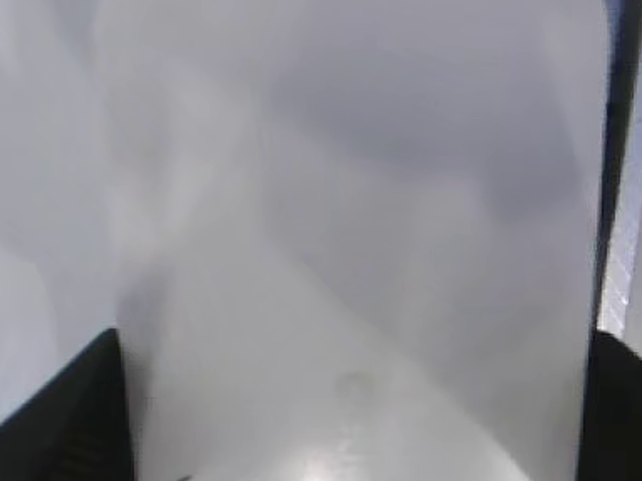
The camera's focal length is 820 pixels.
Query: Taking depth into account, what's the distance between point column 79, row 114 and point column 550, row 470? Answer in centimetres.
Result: Best guess: 9.6 cm.
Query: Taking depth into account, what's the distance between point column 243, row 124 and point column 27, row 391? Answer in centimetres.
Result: Best guess: 9.8 cm.
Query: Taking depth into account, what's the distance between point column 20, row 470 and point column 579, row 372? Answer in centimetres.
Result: Best guess: 6.6 cm.
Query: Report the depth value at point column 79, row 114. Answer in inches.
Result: Depth: 5.7 in.
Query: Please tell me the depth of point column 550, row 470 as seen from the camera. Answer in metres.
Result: Around 0.110 m.
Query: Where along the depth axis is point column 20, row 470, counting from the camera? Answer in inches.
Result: That's 3.3 in.
